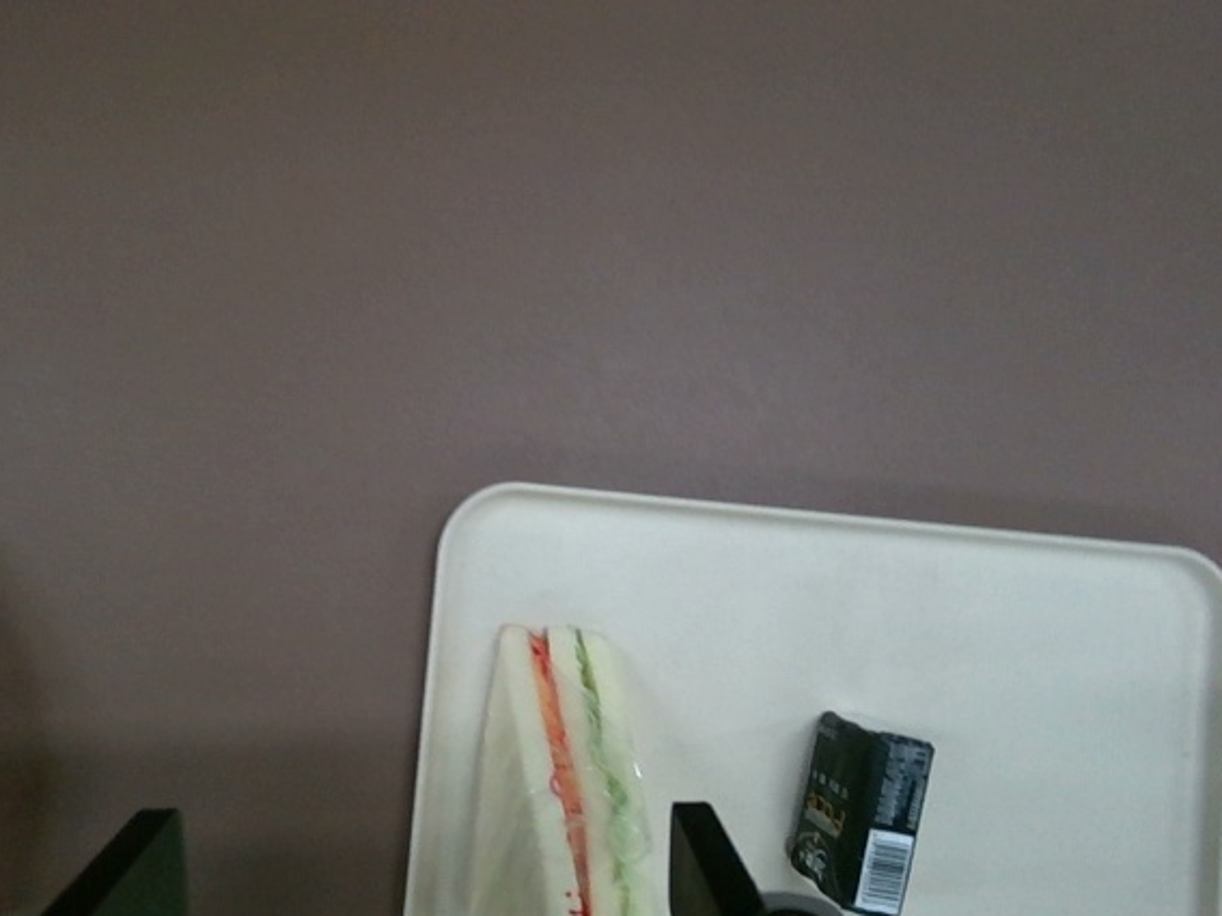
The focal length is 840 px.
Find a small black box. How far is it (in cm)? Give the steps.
Location: (858, 809)
Edges: (837, 902), (881, 733)
Apparent span = √((881 − 837)² + (902 − 733)²) = 175 px
Real span ≈ 7.0 cm
Depth = focal length × real span / apparent span = 840 × 7.0 / 175 = 33.6 cm
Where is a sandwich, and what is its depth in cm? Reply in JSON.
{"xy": [563, 899], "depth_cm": 27.8}
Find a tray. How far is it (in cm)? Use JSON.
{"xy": [1061, 667], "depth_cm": 39.5}
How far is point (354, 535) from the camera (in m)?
0.373
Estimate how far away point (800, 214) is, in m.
0.394
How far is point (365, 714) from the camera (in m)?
0.371
